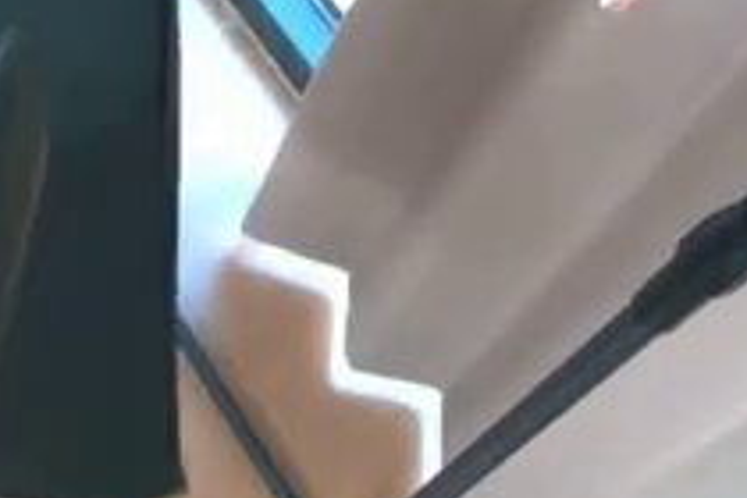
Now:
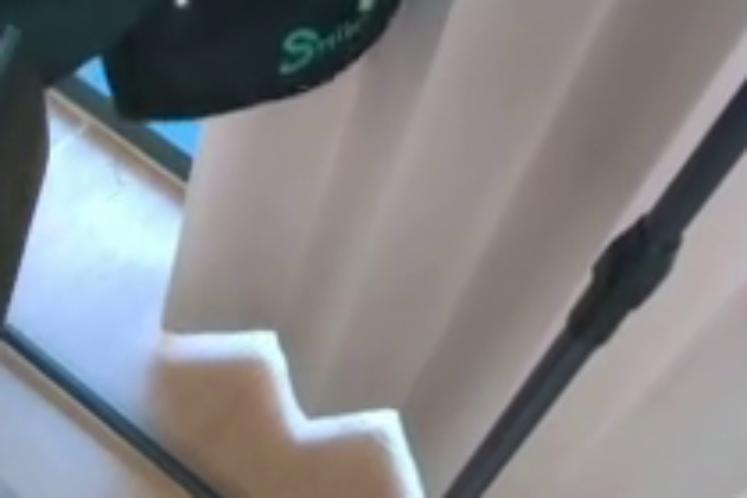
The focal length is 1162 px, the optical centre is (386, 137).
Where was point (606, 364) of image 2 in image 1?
[668, 386]
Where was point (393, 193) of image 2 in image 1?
[504, 154]
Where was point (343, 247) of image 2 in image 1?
[439, 199]
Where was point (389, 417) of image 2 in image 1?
[432, 397]
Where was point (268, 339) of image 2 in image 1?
[339, 278]
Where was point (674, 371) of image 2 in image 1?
[738, 434]
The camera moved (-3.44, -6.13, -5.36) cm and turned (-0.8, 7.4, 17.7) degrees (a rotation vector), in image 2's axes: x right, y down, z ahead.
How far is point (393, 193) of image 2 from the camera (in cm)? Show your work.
In image 1: (504, 154)
Lens distortion: small
Without the rotation = (504, 154) rotated by (0.8, -7.4, -17.7) degrees = (353, 124)
Parallax in y = 124 - 193 = -69 px
Pixels from centre = 124 - 137 = -13 px
Depth = (focal length * move down - pixels from centre * move ahead) / parallax = (1162 * (-6.13) - (-13) * (-5.36)) / (-69) = (-7123.06 - 69.68) / (-69) = -7192.74 / (-69) = 104.2 cm
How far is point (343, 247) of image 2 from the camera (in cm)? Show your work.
In image 1: (439, 199)
Lens distortion: small
Without the rotation = (439, 199) rotated by (0.8, -7.4, -17.7) degrees = (305, 187)
Parallax in y = 187 - 247 = -60 px
Pixels from centre = 187 - 137 = 50 px
Depth = (focal length * move down - pixels from centre * move ahead) / parallax = (1162 * (-6.13) - 50 * (-5.36)) / (-60) = (-7123.06 - (-268)) / (-60) = -6855.06 / (-60) = 114.3 cm
